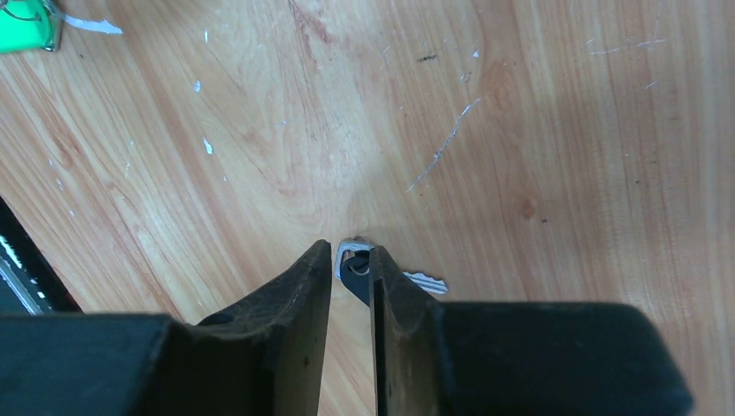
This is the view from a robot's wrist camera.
To be in line with the green key located at (36,34), the fingertips should slide 14 centimeters left.
The forward offset of the green key located at (36,34) from the gripper's fingertips along the tool axis is 8 centimeters.
